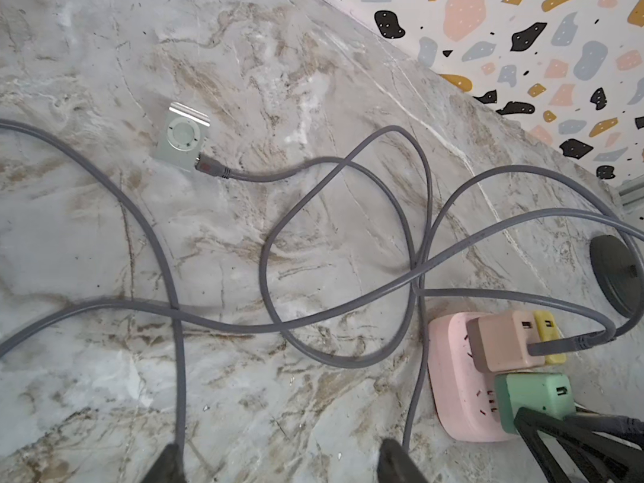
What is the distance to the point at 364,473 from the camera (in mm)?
288

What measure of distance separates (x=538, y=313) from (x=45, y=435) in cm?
34.9

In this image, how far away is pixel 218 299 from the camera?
0.268m

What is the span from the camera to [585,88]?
0.606m

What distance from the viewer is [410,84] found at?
50.2 cm

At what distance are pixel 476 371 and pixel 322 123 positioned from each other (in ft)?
0.807

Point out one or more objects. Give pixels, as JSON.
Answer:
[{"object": "grey cable", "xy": [272, 179]}]

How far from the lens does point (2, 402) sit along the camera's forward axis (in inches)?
7.25

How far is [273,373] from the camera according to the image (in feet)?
0.897

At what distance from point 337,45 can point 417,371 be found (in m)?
0.328

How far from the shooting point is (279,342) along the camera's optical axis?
28.4 centimetres

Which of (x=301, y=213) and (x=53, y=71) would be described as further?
(x=301, y=213)

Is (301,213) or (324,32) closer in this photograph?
(301,213)

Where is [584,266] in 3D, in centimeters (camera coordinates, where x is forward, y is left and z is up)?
(59.0, -35.5, -3.1)

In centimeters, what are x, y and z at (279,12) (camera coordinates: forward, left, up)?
(41.1, 4.6, 22.4)

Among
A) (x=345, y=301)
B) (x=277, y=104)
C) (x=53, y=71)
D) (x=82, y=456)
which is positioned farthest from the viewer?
(x=277, y=104)

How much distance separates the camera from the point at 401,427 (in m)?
0.320

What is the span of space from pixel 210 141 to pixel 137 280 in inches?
4.76
